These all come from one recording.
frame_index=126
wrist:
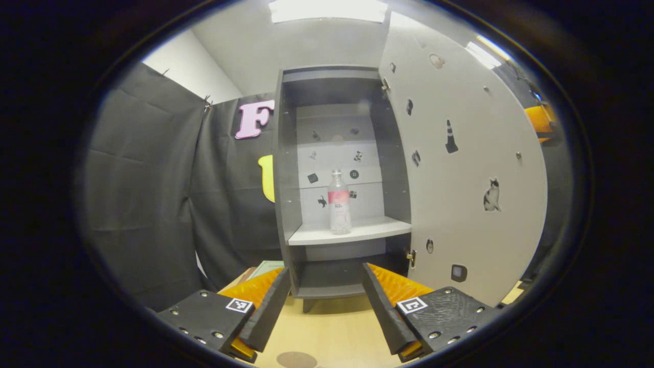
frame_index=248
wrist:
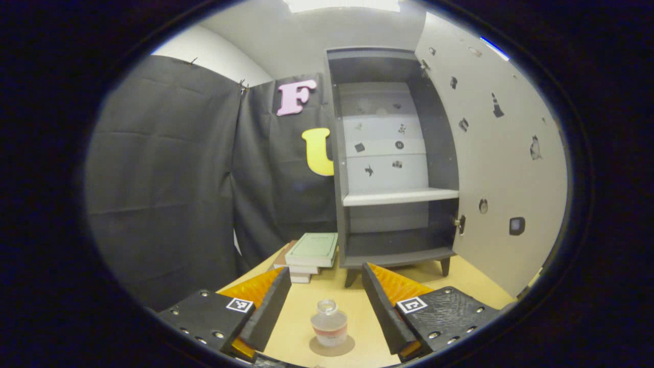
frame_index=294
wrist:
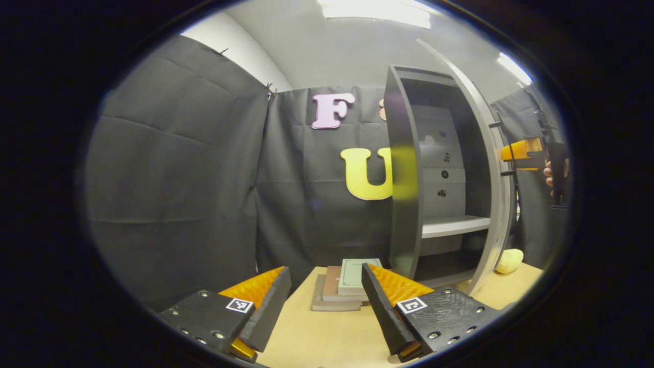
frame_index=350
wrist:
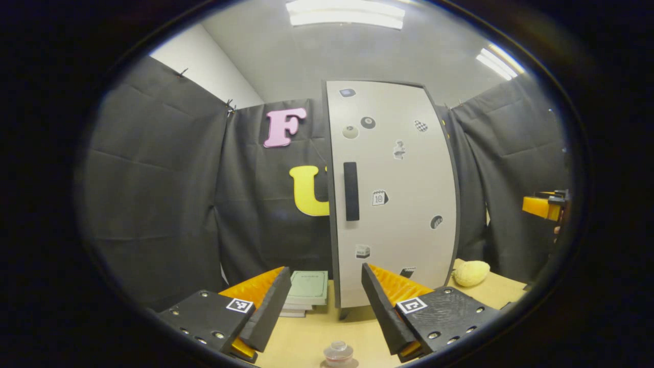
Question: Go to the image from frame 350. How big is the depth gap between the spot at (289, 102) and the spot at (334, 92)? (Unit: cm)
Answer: Roughly 63.3 centimeters.

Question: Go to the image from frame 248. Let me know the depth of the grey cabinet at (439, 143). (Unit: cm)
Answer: Close to 49.3 centimeters.

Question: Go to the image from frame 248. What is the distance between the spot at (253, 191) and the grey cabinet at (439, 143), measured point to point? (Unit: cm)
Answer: Roughly 107.2 centimeters in a straight line.

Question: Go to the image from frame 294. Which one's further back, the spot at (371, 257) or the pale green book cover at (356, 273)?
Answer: The spot at (371, 257) lies farther out.

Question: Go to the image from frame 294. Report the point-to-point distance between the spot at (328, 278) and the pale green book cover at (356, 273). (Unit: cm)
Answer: It comes to 12.2 centimeters.

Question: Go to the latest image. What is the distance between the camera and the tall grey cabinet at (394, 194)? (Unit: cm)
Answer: Depth: 42.2 centimeters.

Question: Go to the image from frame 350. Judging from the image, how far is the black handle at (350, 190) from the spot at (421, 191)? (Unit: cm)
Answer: Approximately 21.3 centimeters.

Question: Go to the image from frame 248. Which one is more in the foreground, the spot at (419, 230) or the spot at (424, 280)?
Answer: Looks like the spot at (424, 280).

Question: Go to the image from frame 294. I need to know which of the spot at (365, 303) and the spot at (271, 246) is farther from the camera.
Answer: Probably the spot at (271, 246).

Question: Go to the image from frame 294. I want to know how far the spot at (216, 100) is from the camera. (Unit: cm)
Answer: Estimated at 61.2 centimeters.

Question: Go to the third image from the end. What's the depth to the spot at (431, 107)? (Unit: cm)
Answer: Somewhere near 47.1 centimeters.

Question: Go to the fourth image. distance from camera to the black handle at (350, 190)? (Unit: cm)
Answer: Approximately 42.0 centimeters.

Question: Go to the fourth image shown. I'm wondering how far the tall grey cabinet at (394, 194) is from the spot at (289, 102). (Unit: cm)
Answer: 113.6 centimeters or so.

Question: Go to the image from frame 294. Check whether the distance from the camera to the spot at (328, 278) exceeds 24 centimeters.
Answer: Yes.

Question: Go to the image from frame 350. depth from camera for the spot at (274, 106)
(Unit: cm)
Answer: Somewhere near 110.6 centimeters.

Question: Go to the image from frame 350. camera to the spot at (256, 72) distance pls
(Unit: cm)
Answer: Roughly 171.9 centimeters from the viewpoint.

